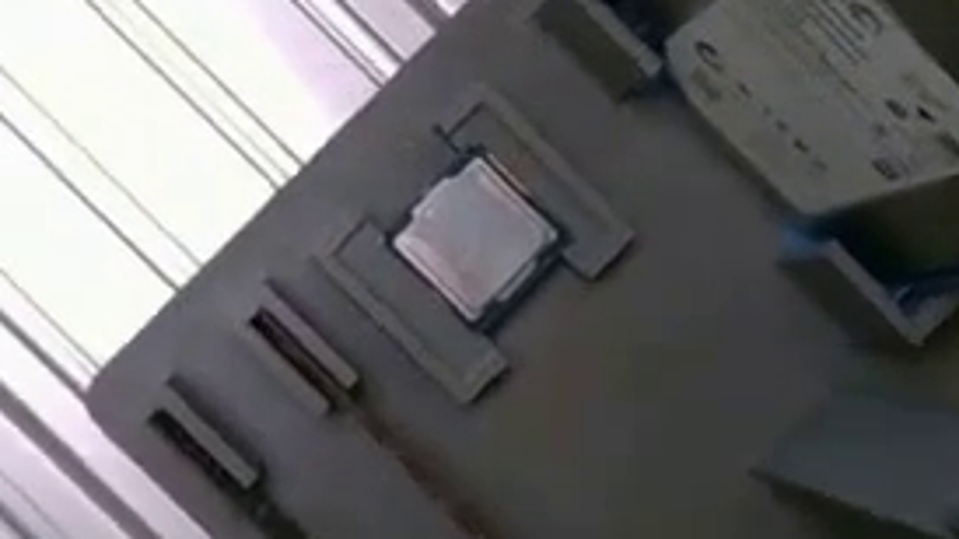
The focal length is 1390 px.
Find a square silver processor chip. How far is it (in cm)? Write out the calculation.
Location: (477, 239)
Opposite edges: (427, 191), (519, 283)
Size in pixels = √((519 - 427)² + (283 - 191)²) = 130 px
Real size ≈ 3.3 cm
Distance from the camera = focal length × real size / size in pixels = 1390 × 3.3 / 130 = 35.3 cm
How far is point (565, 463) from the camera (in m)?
0.37
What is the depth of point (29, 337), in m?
0.38
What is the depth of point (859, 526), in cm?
37.3
